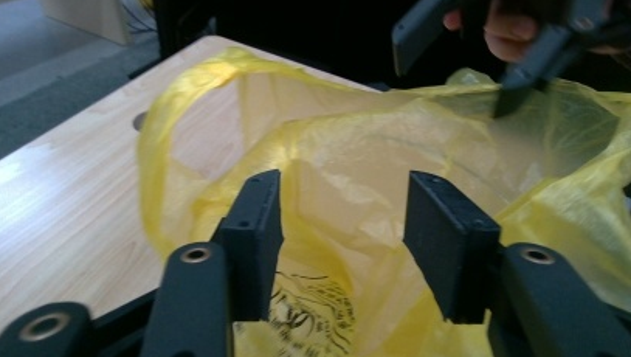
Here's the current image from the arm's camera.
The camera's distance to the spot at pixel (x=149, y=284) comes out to 28.6 cm.
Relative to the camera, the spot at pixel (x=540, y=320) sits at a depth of 5.2 cm.
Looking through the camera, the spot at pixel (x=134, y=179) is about 36.0 cm away.
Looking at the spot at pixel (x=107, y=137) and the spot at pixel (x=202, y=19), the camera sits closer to the spot at pixel (x=107, y=137).
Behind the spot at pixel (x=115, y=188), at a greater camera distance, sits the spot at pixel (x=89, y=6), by 135.9 cm.
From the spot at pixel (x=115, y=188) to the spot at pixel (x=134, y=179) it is 2.0 cm.
